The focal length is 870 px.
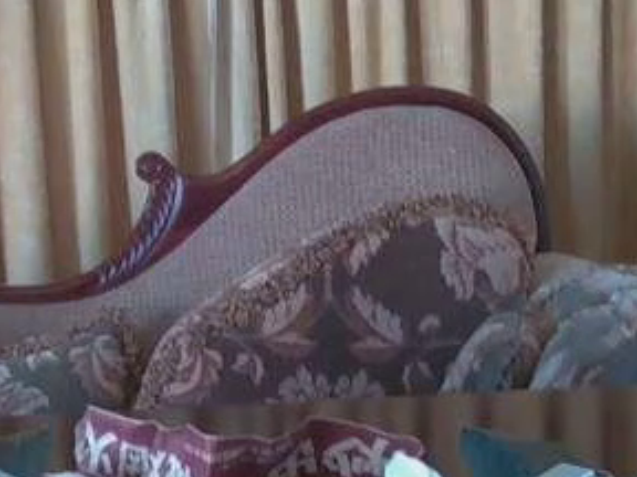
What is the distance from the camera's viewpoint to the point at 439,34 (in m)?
2.382

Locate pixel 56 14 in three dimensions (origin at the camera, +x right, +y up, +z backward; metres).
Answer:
(-0.686, 0.591, -2.214)

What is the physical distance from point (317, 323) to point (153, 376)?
0.996 feet

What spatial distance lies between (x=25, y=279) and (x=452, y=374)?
1305mm

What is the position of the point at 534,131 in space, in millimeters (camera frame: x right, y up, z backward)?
(574, 289, -2416)

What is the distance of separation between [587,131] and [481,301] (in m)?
1.086

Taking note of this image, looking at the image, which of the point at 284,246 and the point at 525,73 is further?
the point at 525,73

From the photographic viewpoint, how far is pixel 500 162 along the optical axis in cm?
181.4

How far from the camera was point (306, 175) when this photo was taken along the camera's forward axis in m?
1.769

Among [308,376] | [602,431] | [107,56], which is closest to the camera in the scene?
[602,431]

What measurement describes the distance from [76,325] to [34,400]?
0.711 ft

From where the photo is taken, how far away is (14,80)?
2209mm

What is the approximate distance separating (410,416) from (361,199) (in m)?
1.140

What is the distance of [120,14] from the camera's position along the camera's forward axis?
7.327ft

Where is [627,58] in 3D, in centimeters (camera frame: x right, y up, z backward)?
(83.1, 49.0, -246.4)

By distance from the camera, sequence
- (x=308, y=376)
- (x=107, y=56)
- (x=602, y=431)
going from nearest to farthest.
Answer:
1. (x=602, y=431)
2. (x=308, y=376)
3. (x=107, y=56)

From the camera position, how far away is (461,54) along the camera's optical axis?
2.390m

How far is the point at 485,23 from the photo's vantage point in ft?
7.871

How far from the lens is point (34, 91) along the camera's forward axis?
221.8 cm

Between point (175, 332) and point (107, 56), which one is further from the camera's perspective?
point (107, 56)

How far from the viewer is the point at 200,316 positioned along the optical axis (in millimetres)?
1553

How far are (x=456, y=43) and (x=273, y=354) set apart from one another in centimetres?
121.6

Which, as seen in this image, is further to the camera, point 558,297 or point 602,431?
point 558,297
